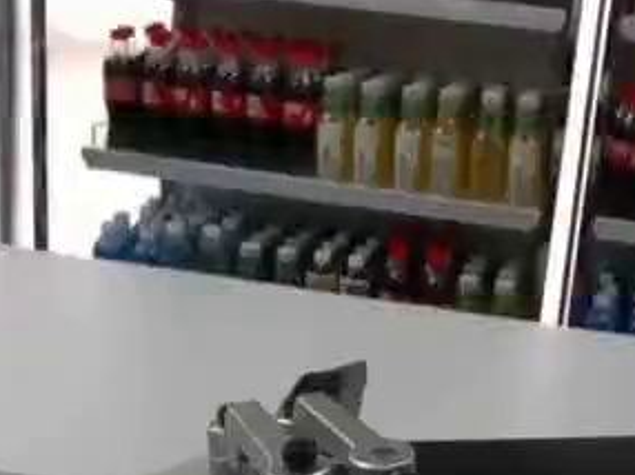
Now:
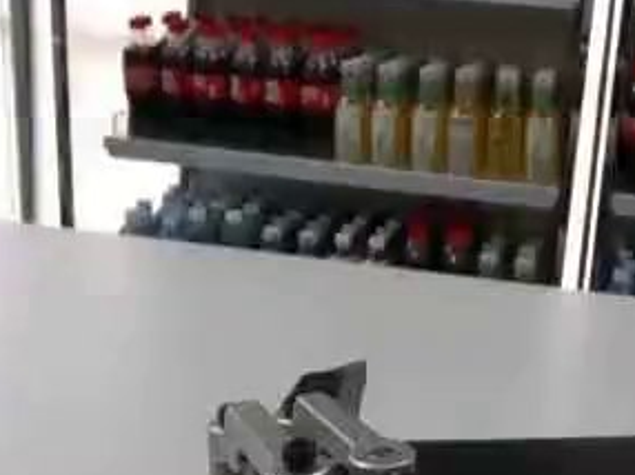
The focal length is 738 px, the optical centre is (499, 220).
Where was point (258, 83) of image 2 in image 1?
[240, 97]
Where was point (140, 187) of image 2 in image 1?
[118, 199]
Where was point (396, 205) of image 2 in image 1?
[376, 223]
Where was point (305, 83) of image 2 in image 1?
[287, 99]
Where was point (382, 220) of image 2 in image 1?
[362, 239]
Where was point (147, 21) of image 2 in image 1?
[130, 32]
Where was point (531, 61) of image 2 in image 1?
[516, 82]
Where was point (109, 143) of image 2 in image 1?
[87, 153]
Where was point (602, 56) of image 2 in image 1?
[587, 79]
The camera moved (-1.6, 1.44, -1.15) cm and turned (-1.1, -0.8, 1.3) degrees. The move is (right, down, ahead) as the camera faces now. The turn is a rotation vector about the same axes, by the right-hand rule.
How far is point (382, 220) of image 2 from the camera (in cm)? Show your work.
In image 1: (362, 239)
Lens distortion: small
With the camera's turn undone = (362, 239) rotated by (1.1, 0.8, -1.3) degrees = (373, 228)
Disparity in x = 373 - 382 = -9 px, too small to triangulate
Depth ≈ 155.1 cm
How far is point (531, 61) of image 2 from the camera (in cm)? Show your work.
In image 1: (516, 82)
Lens distortion: small
With the camera's turn undone = (516, 82) rotated by (1.1, 0.8, -1.3) degrees = (523, 67)
Disparity in x = 523 - 531 = -8 px, too small to triangulate
Depth ≈ 166.1 cm
